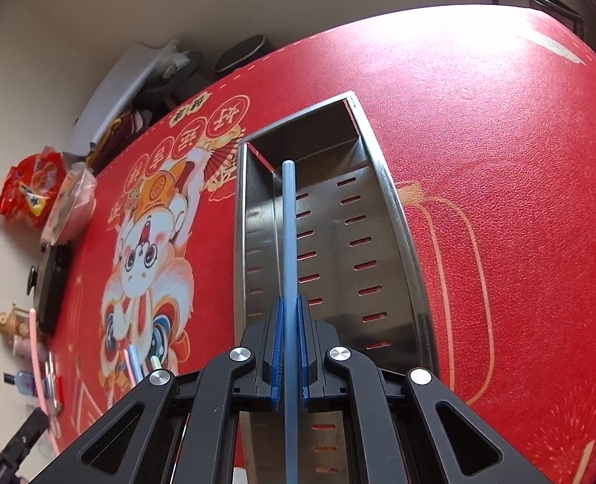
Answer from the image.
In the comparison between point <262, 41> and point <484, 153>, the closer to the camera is point <484, 153>.
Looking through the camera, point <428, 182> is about 15.3 centimetres away.
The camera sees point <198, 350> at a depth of 18.3 centimetres.
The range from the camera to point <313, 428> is 12.5 centimetres.
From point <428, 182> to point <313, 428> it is 17.2 centimetres.
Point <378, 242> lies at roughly 15.3 centimetres from the camera.
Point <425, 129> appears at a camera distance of 16.6 centimetres.
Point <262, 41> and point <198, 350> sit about 99.6 centimetres from each other.
